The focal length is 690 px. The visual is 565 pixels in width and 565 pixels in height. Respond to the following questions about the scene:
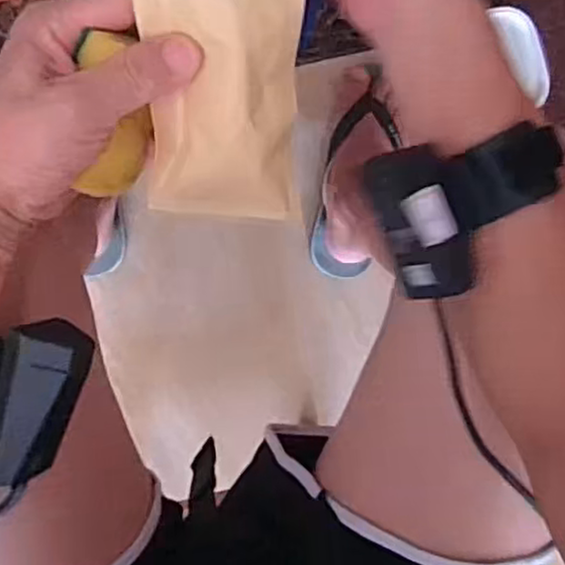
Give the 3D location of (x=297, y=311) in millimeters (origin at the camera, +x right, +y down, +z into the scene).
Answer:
(20, 35, 889)

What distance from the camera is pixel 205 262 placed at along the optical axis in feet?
2.850

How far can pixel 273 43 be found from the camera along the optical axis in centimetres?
29.9

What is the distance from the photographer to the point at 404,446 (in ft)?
1.537

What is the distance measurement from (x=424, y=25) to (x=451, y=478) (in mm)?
287

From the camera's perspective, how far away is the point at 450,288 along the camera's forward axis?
12.13 inches

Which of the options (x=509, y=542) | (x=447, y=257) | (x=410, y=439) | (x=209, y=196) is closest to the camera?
(x=447, y=257)

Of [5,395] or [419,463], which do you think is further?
[419,463]

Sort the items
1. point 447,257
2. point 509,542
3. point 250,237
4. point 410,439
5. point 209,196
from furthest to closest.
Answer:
point 250,237, point 410,439, point 509,542, point 209,196, point 447,257

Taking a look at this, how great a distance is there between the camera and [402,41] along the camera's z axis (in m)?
0.309

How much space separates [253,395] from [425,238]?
615 millimetres

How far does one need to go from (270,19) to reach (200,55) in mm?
36

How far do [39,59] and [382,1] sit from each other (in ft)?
0.509

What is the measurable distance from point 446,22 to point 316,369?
63.1 centimetres

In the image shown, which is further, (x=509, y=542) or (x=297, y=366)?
(x=297, y=366)

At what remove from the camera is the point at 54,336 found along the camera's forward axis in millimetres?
308

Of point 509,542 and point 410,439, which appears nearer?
point 509,542

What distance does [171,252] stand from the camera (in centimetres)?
85.5

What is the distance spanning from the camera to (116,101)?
0.958 feet

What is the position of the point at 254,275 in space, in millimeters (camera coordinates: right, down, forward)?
(-35, -11, 882)

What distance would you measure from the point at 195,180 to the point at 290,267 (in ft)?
1.821

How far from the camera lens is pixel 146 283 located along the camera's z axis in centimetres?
84.7

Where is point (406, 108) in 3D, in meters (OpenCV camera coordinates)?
(0.058, -0.082, 0.316)
